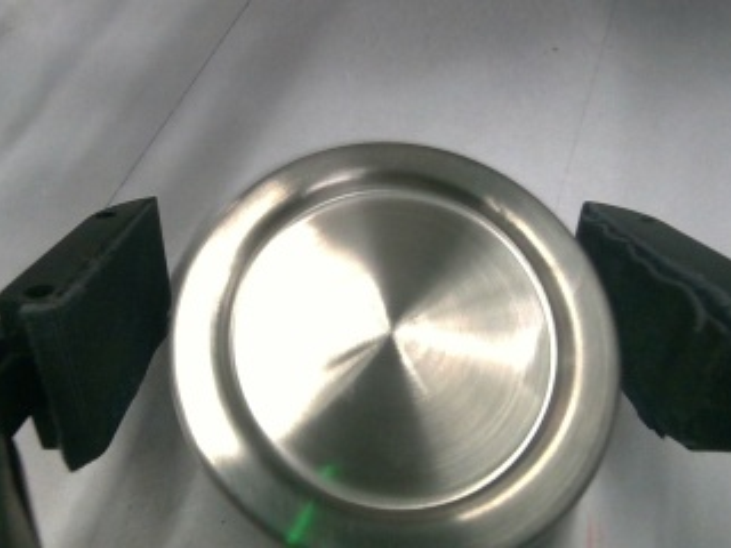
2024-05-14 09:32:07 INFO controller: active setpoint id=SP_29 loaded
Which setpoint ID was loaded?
The loaded setpoint ID was SP_29.
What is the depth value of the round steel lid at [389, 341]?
8 centimeters
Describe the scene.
A shiny, brushed metal object with a raised rim sits between two dark gripper fingers. It rests on a pale, greyish surface with faint crease lines. A small green light spot shows near the bottom of its rim.
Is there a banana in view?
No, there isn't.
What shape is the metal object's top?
Round.
